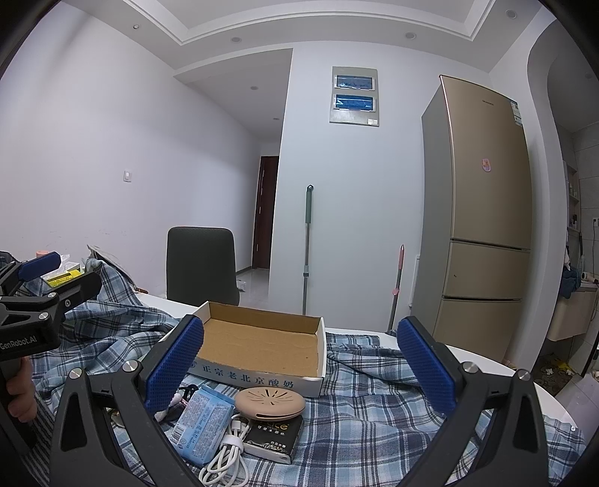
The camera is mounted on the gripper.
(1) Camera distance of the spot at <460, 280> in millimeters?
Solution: That's 809 millimetres.
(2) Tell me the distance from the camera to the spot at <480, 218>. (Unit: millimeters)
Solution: Somewhere near 755 millimetres.
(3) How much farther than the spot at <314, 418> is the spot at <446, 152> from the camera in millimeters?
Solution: My estimate is 611 millimetres.
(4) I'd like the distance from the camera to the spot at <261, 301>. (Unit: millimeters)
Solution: About 2709 millimetres from the camera.
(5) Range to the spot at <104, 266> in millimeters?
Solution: The camera is 310 millimetres from the spot at <104, 266>.
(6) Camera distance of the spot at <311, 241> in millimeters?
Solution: The depth is 1434 millimetres.
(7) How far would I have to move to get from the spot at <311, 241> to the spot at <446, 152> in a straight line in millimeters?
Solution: That's roughly 942 millimetres.
